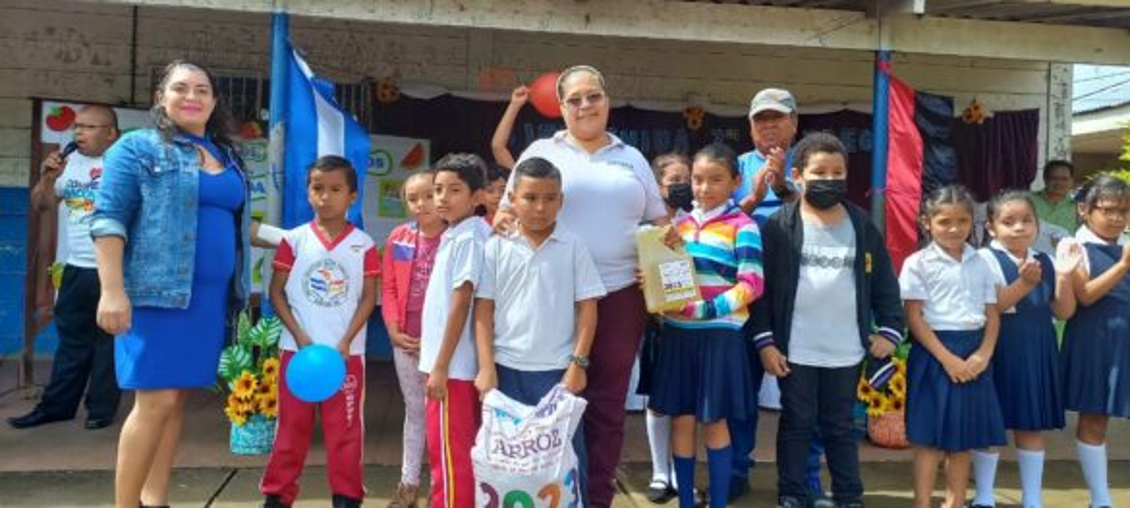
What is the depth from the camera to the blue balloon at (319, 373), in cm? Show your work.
Edges: (283, 374), (346, 373)
True span parallel to the image plane ≈ 23.5 cm
Apparent span = √((346 - 283)² + (374 - 373)²) = 63 px
Focal length ≈ 920 px
Depth = focal length · true span / apparent span = 920 · 23.5 / 63 = 343.2 cm
